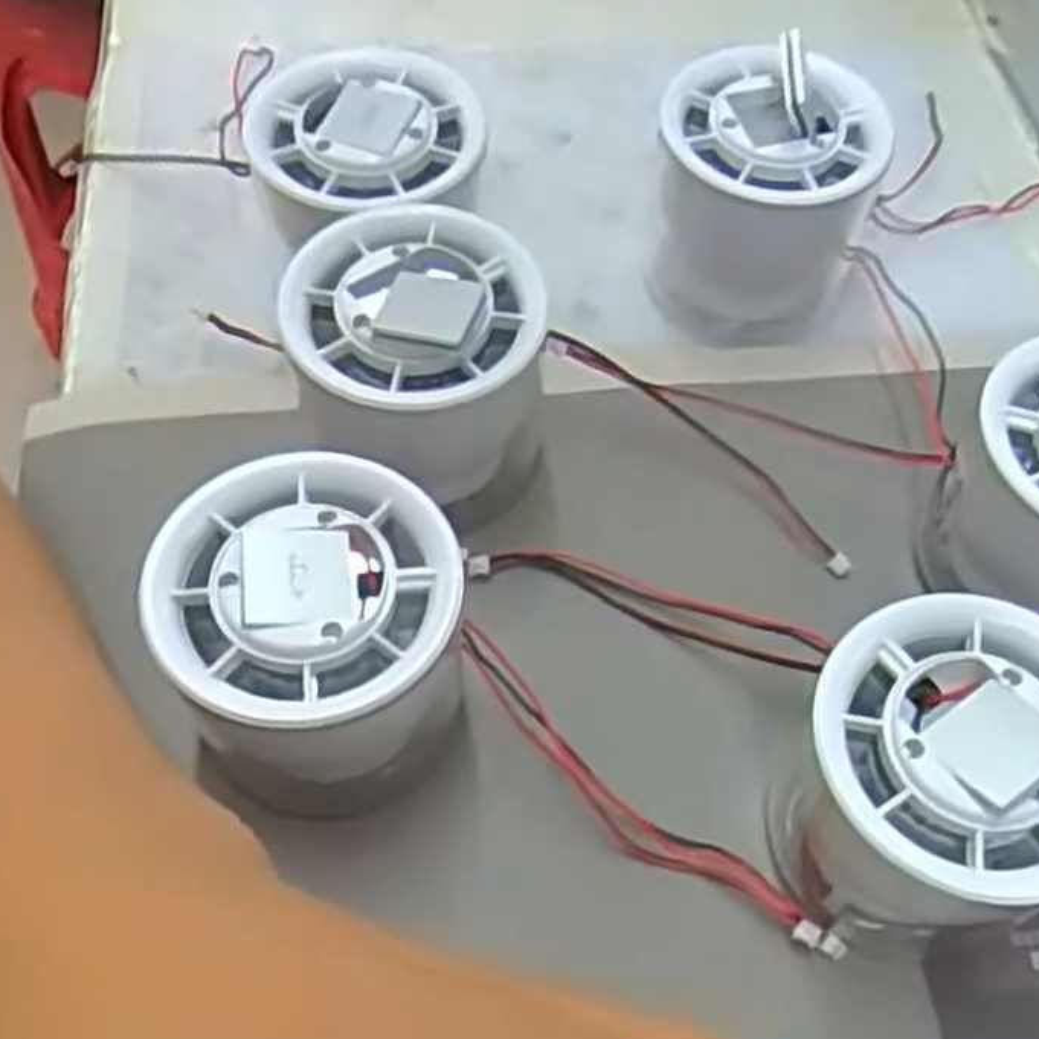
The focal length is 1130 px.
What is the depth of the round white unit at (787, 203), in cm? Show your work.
Edges: (785, 32), (785, 334)
Real span ≈ 8.0 cm
Span in pixels = 334 - 32 = 302 px
Depth = focal length · real span / span in pixels = 1130 · 8.0 / 302 = 29.9 cm
